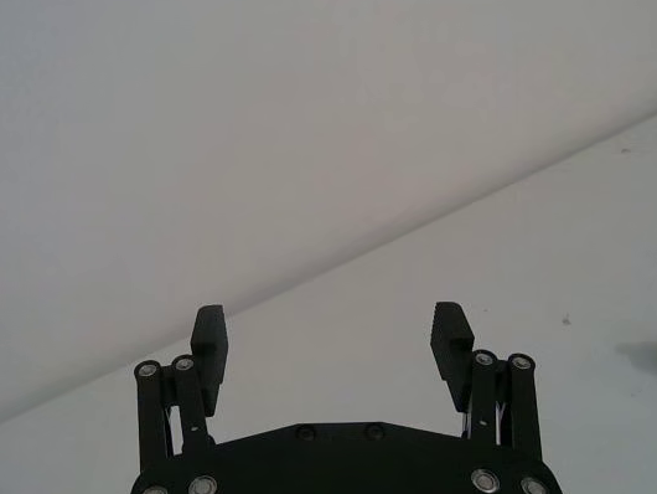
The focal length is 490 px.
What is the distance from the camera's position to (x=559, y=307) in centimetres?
34.9

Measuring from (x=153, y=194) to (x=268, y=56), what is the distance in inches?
5.21

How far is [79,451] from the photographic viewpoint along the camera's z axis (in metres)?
0.278

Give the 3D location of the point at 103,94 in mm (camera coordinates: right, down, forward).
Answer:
(-148, -100, 317)

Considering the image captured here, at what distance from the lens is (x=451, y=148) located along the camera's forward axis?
48.4cm

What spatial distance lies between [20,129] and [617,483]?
1.278 ft

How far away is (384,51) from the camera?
407 mm

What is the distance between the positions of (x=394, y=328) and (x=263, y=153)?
169 millimetres

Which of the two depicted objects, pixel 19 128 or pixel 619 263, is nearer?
pixel 19 128

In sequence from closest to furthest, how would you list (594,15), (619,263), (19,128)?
(19,128)
(619,263)
(594,15)

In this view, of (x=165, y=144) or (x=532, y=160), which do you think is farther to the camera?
(x=532, y=160)

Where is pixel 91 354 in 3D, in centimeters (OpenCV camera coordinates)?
(-18.0, 8.1, 36.0)

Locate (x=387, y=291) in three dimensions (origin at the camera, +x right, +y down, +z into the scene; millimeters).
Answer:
(46, 34, 382)

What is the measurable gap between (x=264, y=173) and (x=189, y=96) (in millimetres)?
82

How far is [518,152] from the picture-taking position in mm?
537

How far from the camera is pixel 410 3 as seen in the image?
39.9cm

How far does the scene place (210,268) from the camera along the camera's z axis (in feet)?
1.272

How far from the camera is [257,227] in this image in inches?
15.71

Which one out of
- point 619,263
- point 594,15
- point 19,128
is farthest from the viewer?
point 594,15

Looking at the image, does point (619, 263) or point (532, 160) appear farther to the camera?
point (532, 160)

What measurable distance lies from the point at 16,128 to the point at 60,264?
0.098 metres

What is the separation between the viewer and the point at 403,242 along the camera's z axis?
0.442m

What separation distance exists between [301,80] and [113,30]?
0.452 ft
